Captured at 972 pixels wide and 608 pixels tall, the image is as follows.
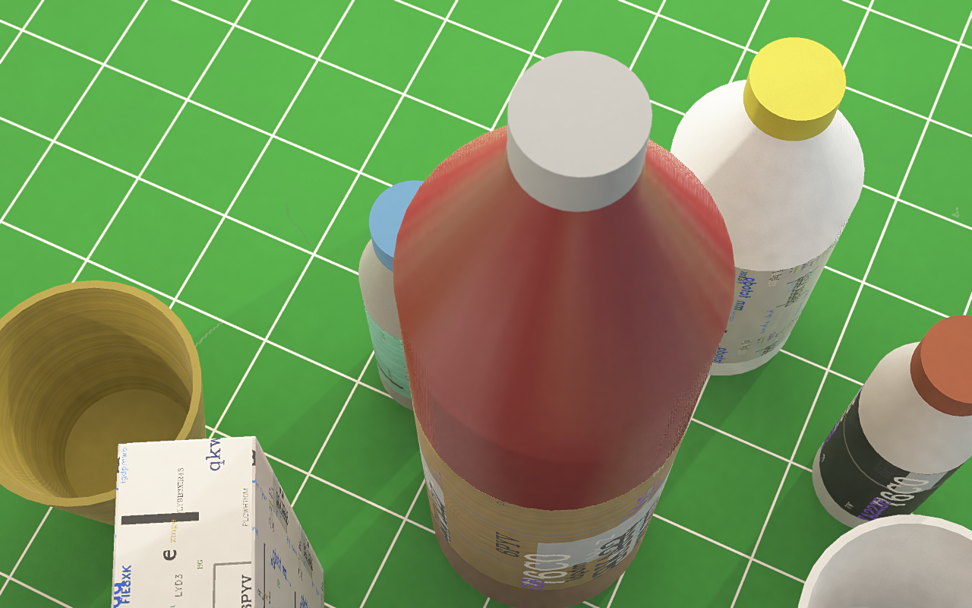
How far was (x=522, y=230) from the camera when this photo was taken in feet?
1.066

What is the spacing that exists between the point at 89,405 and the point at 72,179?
0.109 metres

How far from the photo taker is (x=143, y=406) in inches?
23.74

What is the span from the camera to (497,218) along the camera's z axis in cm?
32.9

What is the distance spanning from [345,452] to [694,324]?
272 millimetres

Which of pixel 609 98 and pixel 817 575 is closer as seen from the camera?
pixel 609 98

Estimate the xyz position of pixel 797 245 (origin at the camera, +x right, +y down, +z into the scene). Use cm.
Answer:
(10.5, -2.0, 49.4)

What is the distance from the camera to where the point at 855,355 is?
0.614 m

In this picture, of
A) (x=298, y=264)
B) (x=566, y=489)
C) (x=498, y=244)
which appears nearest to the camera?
(x=498, y=244)

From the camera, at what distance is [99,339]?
0.571m

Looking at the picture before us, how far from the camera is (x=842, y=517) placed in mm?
581

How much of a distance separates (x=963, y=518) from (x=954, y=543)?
89 millimetres

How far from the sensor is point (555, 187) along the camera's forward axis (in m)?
0.304

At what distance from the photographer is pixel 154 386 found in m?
0.601

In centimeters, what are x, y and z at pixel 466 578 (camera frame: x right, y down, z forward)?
(-0.8, 10.7, 57.1)

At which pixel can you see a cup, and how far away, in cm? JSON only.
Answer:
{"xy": [91, 391], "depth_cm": 59.6}

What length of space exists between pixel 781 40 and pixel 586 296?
0.168 meters

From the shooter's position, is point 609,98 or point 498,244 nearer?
point 609,98
